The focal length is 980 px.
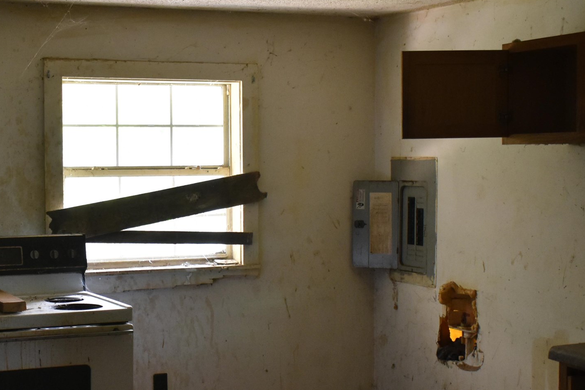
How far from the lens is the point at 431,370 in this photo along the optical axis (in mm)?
4757

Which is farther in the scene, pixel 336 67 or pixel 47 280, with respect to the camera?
pixel 336 67

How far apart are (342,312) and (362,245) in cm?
37

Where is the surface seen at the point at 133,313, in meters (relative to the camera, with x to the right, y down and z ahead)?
(-0.73, 0.54, 4.47)

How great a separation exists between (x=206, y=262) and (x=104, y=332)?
1087mm

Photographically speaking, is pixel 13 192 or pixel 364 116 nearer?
pixel 13 192

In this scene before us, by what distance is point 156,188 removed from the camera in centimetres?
463

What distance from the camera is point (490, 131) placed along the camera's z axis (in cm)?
365

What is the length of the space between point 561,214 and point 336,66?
1.50 m

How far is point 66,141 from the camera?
446 cm

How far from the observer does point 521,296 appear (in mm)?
4223

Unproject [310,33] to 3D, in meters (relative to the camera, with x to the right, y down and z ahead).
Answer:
(0.08, -0.80, 4.97)

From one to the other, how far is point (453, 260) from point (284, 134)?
1.03 metres

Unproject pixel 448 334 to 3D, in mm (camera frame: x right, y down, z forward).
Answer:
(721, 651, 4640)

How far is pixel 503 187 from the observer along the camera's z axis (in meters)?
4.31

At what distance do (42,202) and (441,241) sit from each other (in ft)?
6.09

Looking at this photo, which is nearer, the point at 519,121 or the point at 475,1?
the point at 519,121

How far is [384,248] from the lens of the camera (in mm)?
4932

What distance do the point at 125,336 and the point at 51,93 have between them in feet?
4.04

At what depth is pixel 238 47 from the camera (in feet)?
15.7

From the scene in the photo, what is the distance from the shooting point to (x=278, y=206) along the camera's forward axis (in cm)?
489
